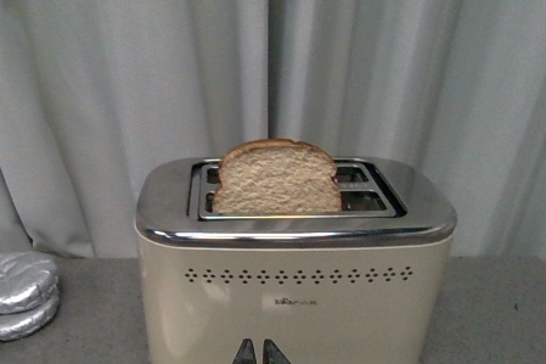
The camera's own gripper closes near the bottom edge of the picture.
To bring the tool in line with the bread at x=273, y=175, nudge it right.
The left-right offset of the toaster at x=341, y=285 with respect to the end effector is 92 mm to the right.
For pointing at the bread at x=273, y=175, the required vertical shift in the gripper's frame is down.
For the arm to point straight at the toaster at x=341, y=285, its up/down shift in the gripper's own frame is 137 mm down.
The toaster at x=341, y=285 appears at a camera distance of 359 mm.
